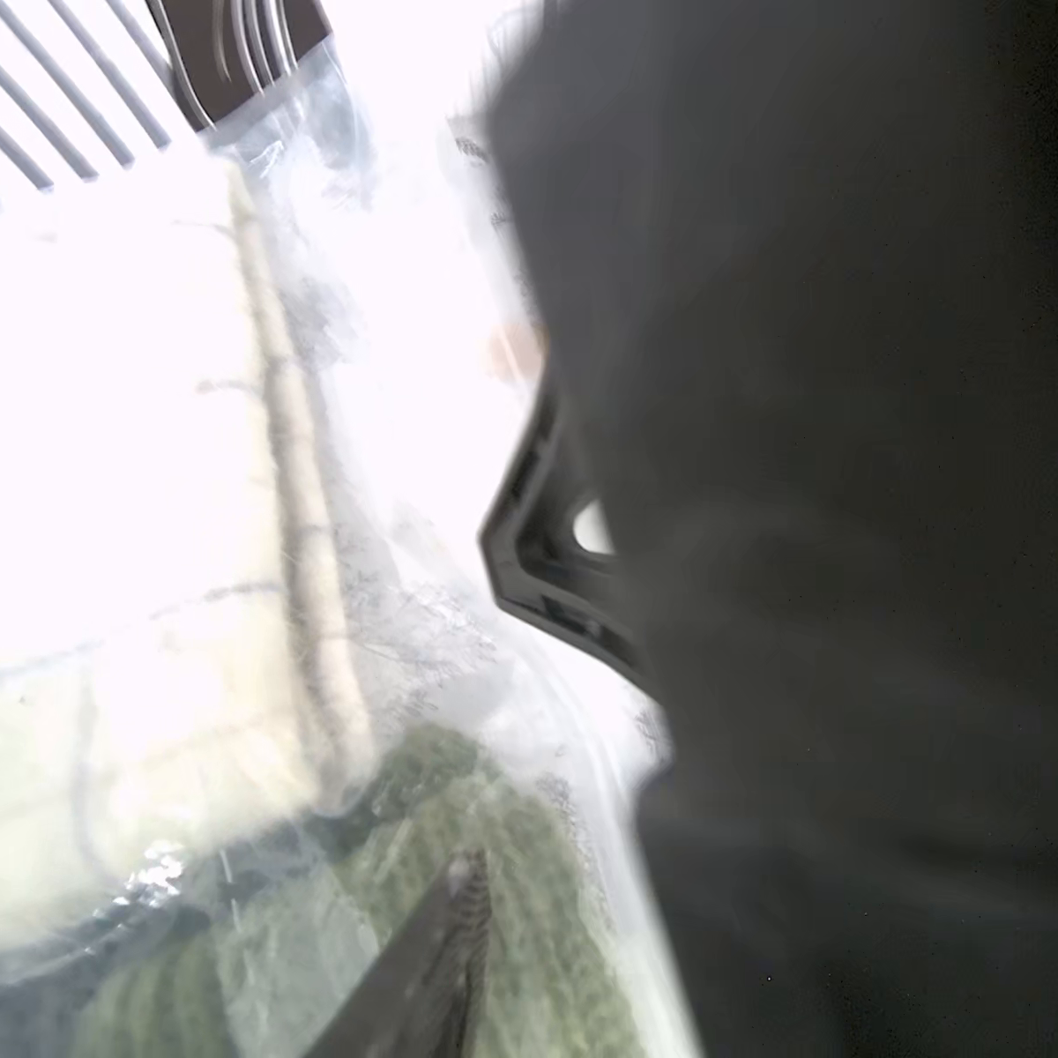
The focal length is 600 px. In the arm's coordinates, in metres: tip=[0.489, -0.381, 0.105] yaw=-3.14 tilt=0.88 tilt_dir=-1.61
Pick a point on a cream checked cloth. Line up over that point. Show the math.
Cream checked cloth: at (46, 619)
Going straight down, the gripper lands at: (591, 851)
Gap right in the picture ≈ -0.134 m
Gap up in the picture ≈ 0.048 m
Picture right, in the arm's axes = (cos(yaw), sin(yaw)) = (cos(-3.14), sin(-3.14)) = (-1.000, -0.002)
Picture up, in the arm's axes = (-sin(yaw), cos(yaw)) = (0.002, -1.000)
Move = gap right * picture right + gap up * picture up = -0.134 * (-1.000, -0.002) + 0.048 * (0.002, -1.000) = (0.134, -0.048) m
New position = tip + move = (0.489, -0.381) + (0.134, -0.048) = (0.623, -0.429) m
Distance to move = sqrt(0.134^2 + (-0.048)^2) = 0.142 m
Already lined up (within 0.02 m)? 0.142 >= 0.02, so no
